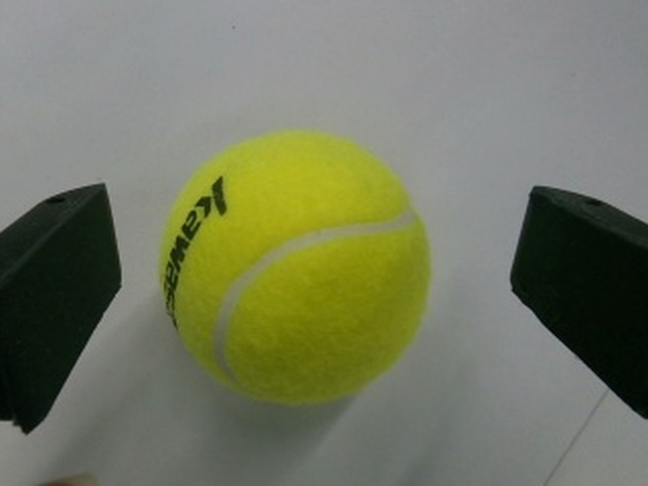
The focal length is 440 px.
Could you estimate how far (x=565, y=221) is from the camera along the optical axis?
83 millimetres

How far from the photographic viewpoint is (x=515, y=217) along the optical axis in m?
0.169

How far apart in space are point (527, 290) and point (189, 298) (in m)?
0.069

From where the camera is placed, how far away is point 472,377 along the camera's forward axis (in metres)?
0.149

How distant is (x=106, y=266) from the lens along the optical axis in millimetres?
84

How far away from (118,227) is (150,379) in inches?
1.91

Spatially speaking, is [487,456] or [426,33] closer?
[487,456]

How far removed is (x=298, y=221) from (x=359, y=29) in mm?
127

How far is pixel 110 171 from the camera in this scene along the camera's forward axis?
0.140 m

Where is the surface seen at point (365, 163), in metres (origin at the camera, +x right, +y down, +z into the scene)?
(0.009, -0.017, 0.094)

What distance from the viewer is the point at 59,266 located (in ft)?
0.227

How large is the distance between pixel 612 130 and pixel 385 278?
160 millimetres

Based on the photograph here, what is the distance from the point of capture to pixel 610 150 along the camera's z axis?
18.9cm

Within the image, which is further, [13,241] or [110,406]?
[110,406]

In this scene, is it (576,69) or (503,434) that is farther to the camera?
(576,69)

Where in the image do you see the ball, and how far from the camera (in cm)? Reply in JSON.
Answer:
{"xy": [294, 266], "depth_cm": 8.1}

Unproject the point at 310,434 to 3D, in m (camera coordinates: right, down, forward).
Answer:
(-0.004, 0.057, 0.132)

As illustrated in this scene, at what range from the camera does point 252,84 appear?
6.28 inches
